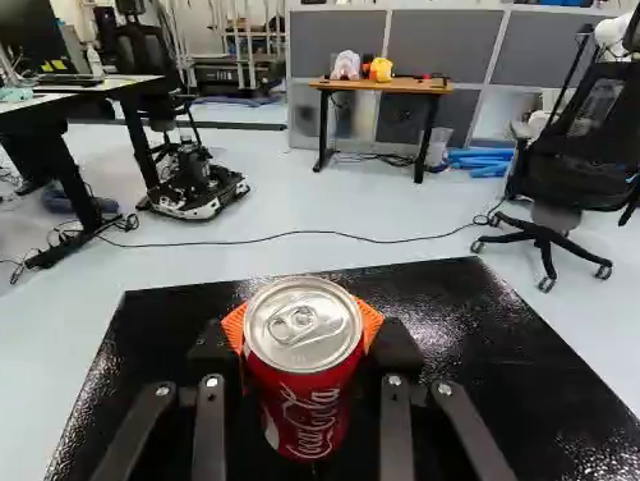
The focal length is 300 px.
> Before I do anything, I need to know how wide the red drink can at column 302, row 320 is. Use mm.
About 50 mm.
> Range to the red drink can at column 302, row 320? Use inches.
I'd say 6.0 in.
